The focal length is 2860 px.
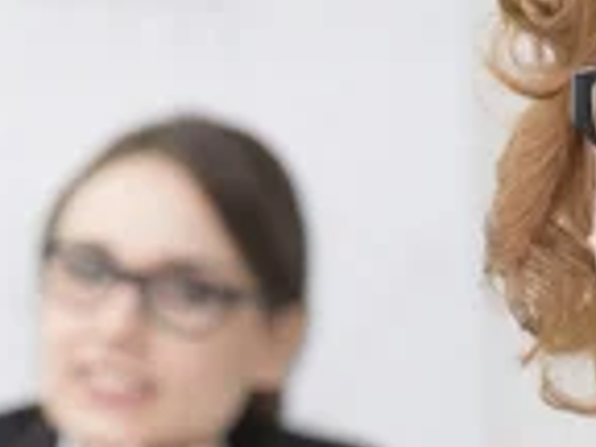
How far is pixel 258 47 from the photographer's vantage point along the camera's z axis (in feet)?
12.8

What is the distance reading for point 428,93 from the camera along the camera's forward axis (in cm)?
400

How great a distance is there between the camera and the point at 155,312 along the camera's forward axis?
10.8 ft

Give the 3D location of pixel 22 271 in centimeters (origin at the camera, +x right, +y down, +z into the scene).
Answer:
(-36, 6, 375)

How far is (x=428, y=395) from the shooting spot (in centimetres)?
399

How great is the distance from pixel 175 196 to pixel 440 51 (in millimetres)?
798

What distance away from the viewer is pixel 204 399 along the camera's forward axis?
3346 mm

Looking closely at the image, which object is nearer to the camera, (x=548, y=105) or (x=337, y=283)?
(x=548, y=105)

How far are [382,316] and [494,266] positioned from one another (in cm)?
232

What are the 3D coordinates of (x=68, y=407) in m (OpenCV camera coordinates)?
(-0.27, 0.22, 3.40)

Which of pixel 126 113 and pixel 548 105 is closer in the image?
pixel 548 105

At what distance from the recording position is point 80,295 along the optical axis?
133 inches

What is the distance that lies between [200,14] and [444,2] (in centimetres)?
37

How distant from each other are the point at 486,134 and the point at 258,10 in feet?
1.39

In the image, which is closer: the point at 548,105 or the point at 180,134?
the point at 548,105

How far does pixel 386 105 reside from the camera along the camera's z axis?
13.0ft

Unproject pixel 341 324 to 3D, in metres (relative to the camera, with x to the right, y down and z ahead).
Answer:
(0.06, 0.14, 3.95)

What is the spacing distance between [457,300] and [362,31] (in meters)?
0.40

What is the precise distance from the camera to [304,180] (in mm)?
3916

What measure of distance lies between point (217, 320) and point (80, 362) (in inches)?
7.3

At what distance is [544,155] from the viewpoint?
1551 millimetres
